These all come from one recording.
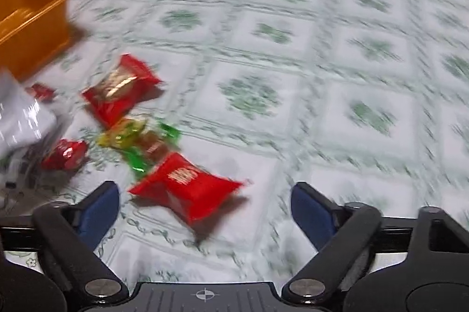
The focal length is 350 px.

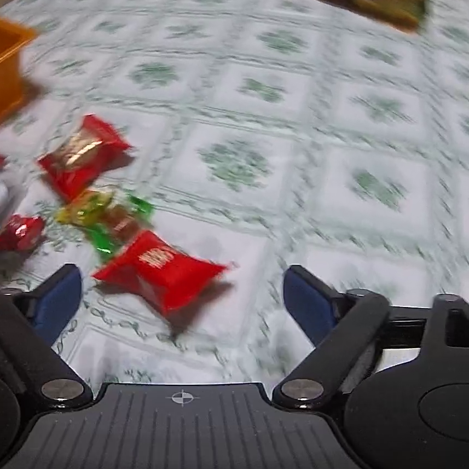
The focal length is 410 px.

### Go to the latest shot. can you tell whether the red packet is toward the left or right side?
left

